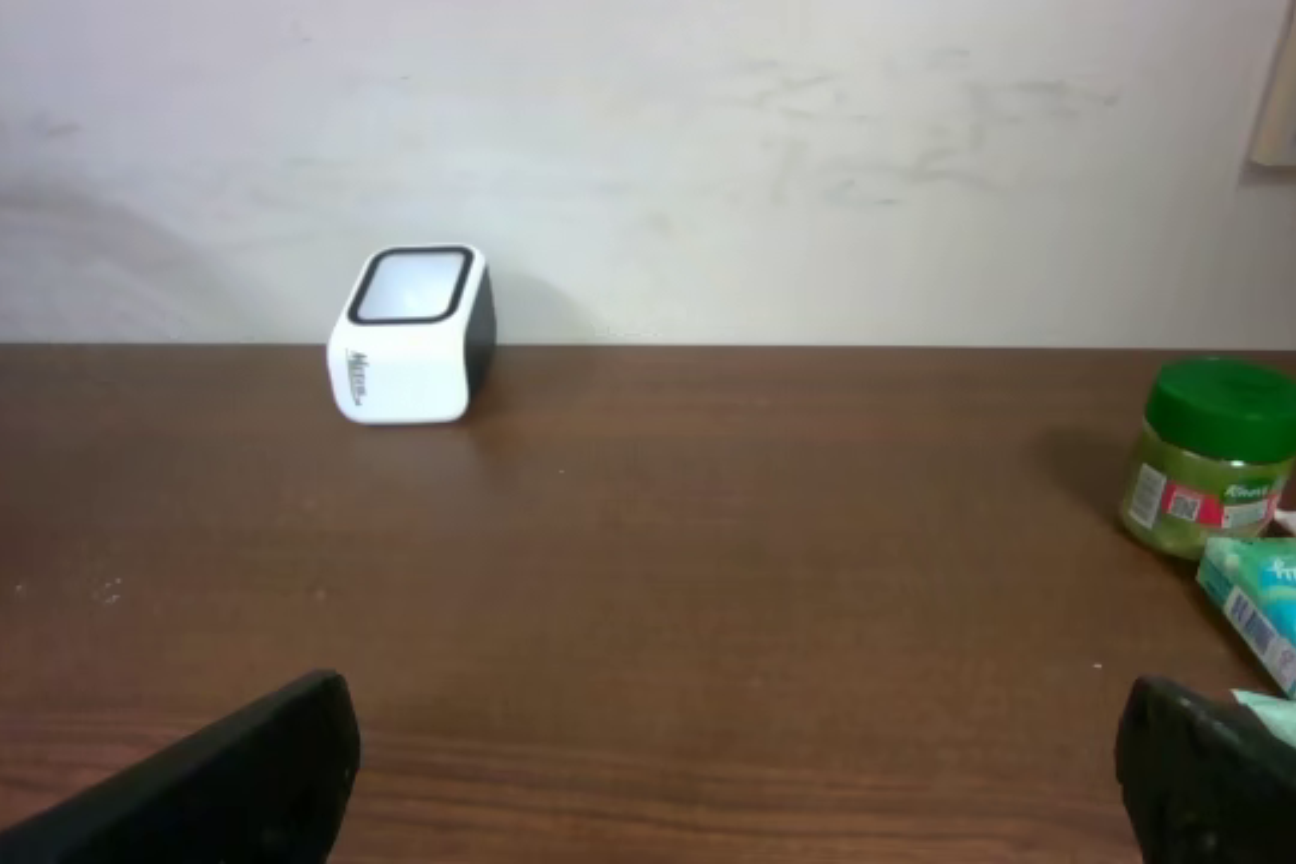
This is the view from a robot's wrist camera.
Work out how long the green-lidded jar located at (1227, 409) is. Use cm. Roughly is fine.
10 centimeters
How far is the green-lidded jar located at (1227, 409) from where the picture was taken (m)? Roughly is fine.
0.35 meters
